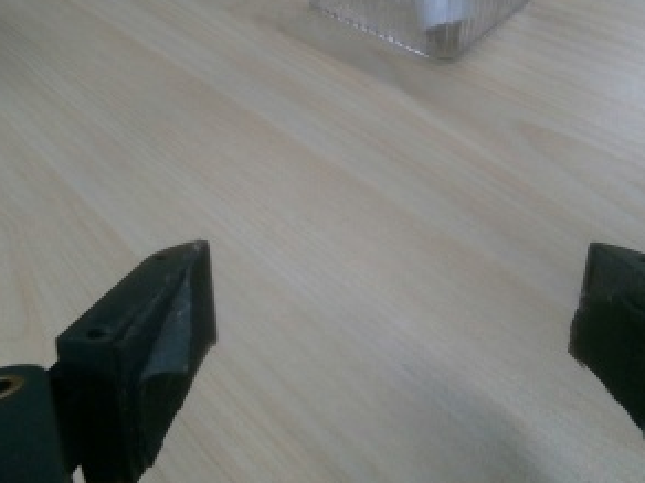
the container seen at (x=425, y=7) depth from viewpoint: 20.8 cm
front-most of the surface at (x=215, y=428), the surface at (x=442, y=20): the surface at (x=215, y=428)
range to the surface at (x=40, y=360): 17.0 cm
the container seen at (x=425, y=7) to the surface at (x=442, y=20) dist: 1.0 cm
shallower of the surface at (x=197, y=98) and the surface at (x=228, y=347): the surface at (x=228, y=347)
